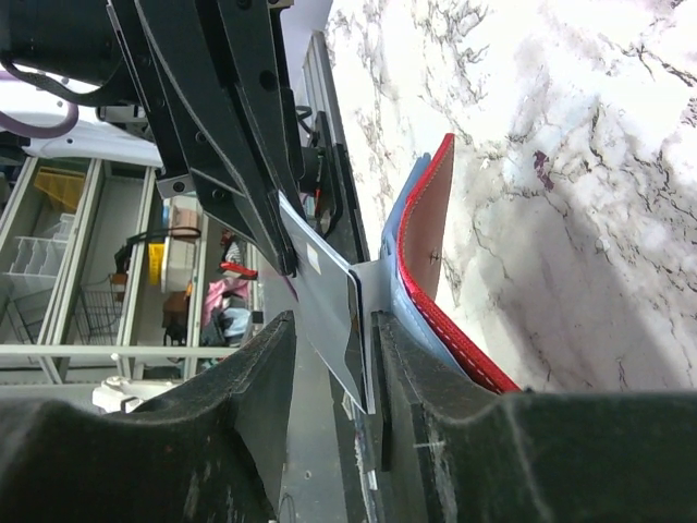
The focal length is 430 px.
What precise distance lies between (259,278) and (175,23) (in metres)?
0.91

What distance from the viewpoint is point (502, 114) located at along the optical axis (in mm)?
256

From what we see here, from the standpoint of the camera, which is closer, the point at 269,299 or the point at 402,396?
the point at 402,396

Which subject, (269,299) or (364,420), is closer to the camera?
(364,420)

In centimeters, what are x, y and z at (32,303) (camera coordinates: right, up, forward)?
(-164.2, -19.9, 216.4)

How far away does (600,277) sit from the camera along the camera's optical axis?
187 millimetres

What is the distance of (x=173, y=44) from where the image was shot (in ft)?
0.55

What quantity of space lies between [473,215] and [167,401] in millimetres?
237

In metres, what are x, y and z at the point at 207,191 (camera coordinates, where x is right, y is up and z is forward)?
(-0.074, 0.038, 0.218)

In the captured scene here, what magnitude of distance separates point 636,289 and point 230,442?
0.17 metres

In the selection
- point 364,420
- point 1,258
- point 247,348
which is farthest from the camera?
point 1,258

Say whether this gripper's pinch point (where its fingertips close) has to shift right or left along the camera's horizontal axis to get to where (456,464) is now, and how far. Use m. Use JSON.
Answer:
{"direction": "right", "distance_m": 0.018}

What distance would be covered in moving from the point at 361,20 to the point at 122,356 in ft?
6.68

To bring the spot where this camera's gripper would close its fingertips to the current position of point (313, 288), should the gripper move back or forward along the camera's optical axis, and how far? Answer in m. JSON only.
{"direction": "forward", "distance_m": 0.025}

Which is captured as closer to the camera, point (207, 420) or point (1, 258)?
point (207, 420)

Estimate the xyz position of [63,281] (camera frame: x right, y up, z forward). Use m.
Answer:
(-1.437, -0.085, 2.104)

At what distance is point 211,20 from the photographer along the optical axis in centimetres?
17.8

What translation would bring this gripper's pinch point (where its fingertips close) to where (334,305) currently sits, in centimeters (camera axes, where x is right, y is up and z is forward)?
(-0.1, 0.4, 1.0)

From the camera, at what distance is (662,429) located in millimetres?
31

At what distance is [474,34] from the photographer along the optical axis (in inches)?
11.39

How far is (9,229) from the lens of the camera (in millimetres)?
2185

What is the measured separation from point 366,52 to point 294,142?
311mm

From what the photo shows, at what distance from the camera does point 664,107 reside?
165 mm

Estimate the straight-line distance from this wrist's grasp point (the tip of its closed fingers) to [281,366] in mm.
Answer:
30

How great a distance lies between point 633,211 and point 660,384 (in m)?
0.07

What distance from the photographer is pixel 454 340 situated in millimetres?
120

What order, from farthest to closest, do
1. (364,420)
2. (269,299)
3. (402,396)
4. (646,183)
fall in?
1. (269,299)
2. (364,420)
3. (646,183)
4. (402,396)
